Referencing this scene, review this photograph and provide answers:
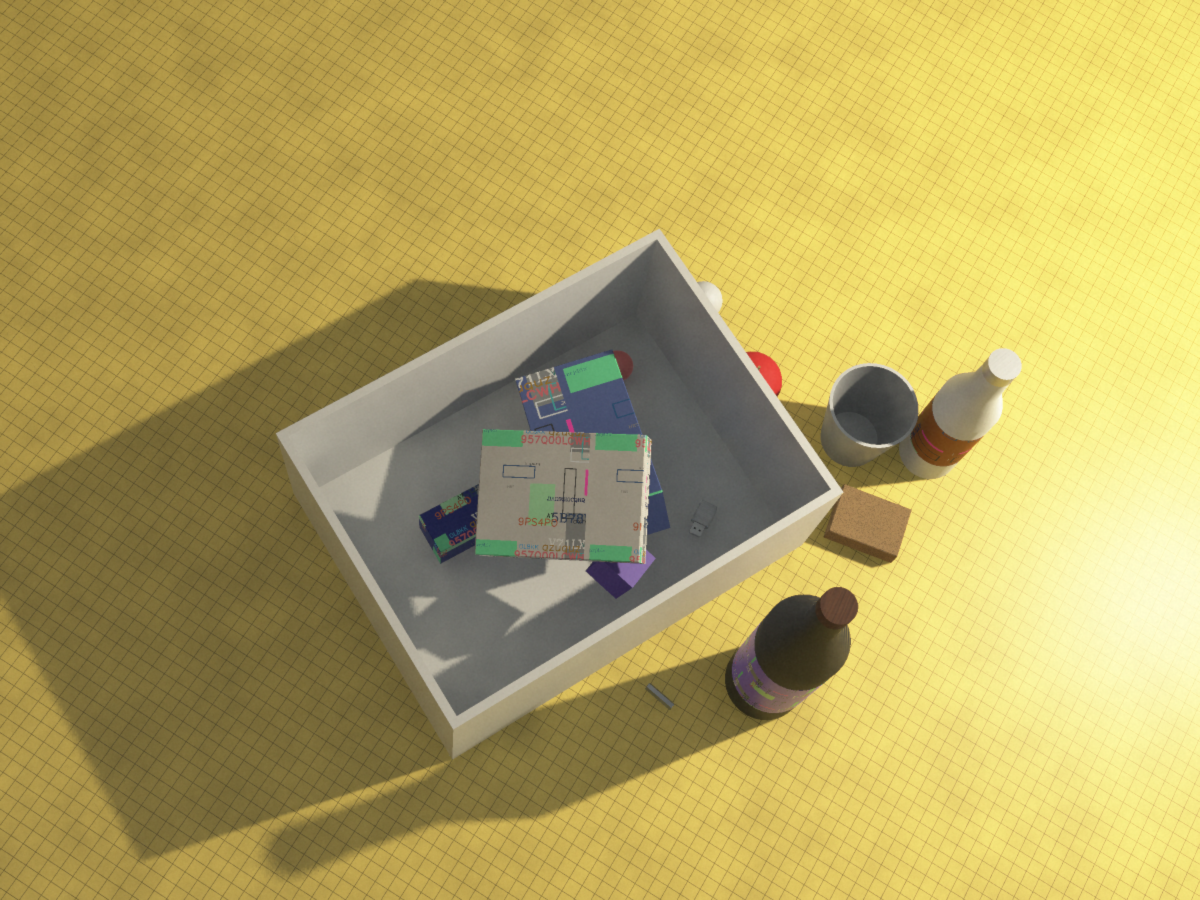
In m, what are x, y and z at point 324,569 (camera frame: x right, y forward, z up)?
(-0.263, 1.475, -0.114)

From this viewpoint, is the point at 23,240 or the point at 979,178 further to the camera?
the point at 979,178

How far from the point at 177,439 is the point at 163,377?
0.220 feet

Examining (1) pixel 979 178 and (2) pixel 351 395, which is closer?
(2) pixel 351 395

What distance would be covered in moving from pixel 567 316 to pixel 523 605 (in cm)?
28.0

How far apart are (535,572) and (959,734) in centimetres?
43.5

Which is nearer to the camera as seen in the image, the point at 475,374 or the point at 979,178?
the point at 475,374

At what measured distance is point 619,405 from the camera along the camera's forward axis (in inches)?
56.48

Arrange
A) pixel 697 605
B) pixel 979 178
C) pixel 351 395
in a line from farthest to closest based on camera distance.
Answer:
pixel 979 178
pixel 697 605
pixel 351 395

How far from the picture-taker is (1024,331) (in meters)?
1.631

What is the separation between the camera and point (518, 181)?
1634mm

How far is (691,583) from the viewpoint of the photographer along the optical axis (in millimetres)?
1328

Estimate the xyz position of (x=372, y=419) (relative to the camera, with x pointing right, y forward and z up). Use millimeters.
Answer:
(-209, 1420, 28)

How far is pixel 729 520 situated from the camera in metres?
1.527

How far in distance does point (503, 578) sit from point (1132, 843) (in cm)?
64.6

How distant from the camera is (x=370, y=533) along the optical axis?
148.8 centimetres

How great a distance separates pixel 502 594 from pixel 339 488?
0.190 m

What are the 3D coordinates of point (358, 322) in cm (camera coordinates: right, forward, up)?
(-24.4, 156.3, 12.9)

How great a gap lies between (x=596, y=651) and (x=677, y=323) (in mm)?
343

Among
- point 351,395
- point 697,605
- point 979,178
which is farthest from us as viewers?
point 979,178

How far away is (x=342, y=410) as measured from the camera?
53.45 inches

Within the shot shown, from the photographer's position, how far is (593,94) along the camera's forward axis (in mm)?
1678

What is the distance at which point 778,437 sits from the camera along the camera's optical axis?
1.418 meters
